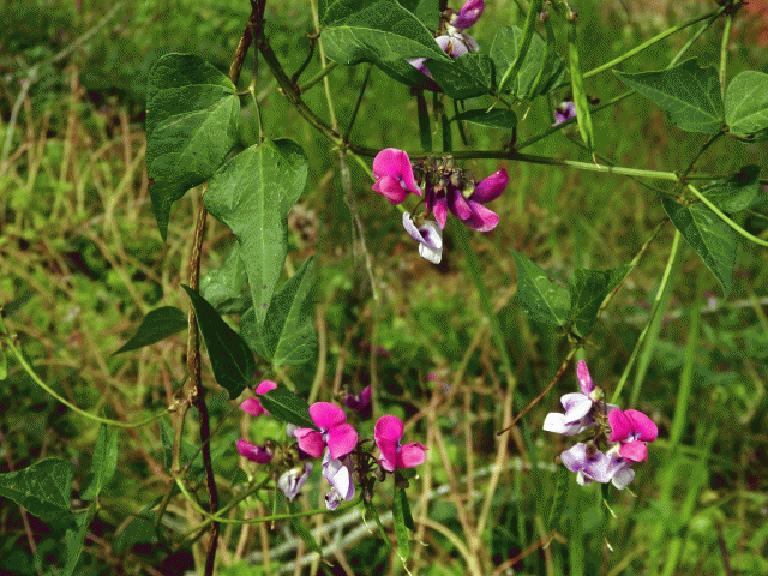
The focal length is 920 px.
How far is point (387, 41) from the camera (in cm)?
24.1
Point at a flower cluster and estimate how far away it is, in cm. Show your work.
Position in the image: (333, 448)
Endpoints: (239, 443), (424, 455)
Apparent size = sqrt((424 - 239)^2 + (455 - 443)^2) = 185 px
True size ≈ 5.5 cm
Depth = focal length * true size / apparent size = 920 * 5.5 / 185 = 27.4 cm
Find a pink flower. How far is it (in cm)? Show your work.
Position in the image: (328, 432)
Endpoints: (294, 430), (357, 437)
Apparent size = sqrt((357 - 294)^2 + (437 - 430)^2) = 63 px
True size ≈ 1.8 cm
Depth = focal length * true size / apparent size = 920 * 1.8 / 63 = 26.3 cm
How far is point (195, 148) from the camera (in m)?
0.243
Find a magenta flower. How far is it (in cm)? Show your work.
Position in the image: (467, 202)
Endpoints: (425, 209), (503, 191)
Apparent size = sqrt((503 - 425)^2 + (209 - 191)^2) = 80 px
True size ≈ 2.3 cm
Depth = focal length * true size / apparent size = 920 * 2.3 / 80 = 26.4 cm
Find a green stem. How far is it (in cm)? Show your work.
Position in the image: (653, 315)
Endpoints: (615, 403), (679, 232)
Apparent size = sqrt((679 - 615)^2 + (403 - 232)^2) = 183 px
True size ≈ 6.1 cm
Depth = focal length * true size / apparent size = 920 * 6.1 / 183 = 30.7 cm
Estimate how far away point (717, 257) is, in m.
0.262
